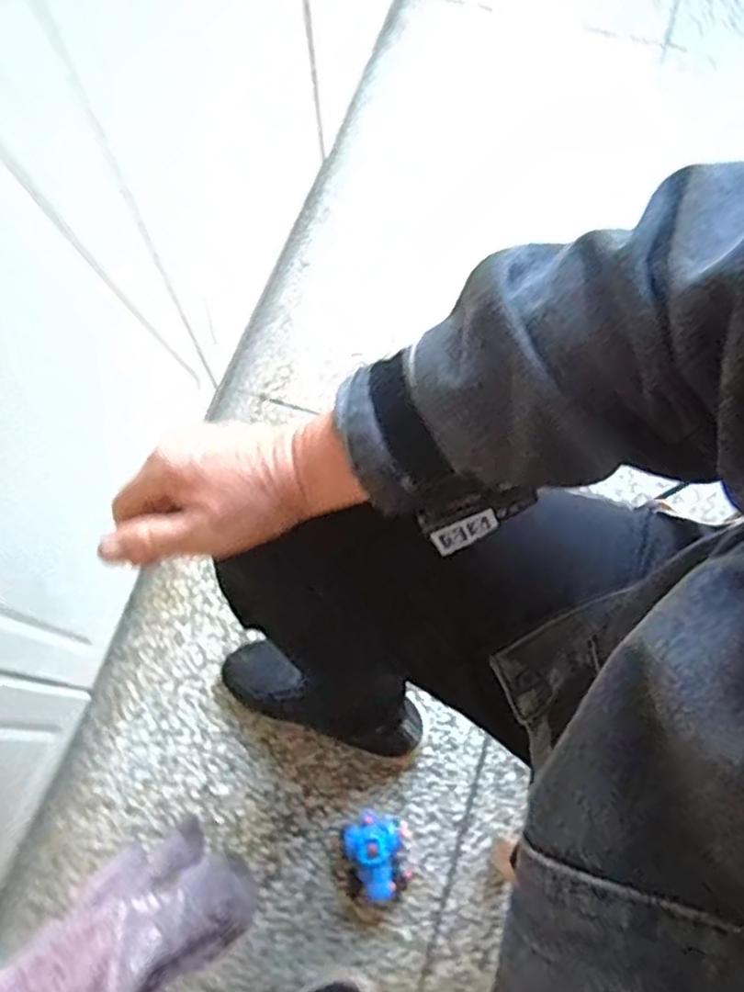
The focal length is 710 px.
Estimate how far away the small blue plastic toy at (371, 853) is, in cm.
80.7
